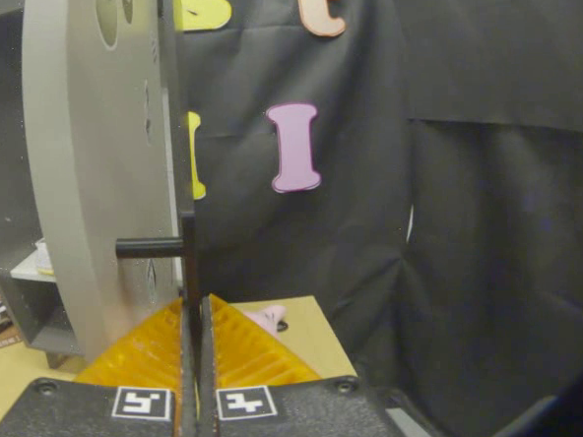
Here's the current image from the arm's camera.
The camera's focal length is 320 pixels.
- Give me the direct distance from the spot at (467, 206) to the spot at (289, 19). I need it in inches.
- Straight line: 32.2 inches.
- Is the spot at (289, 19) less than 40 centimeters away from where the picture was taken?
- No
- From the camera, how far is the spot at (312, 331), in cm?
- Roughly 73.4 centimeters from the viewpoint.
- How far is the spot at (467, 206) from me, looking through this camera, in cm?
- Its depth is about 87.2 centimeters.
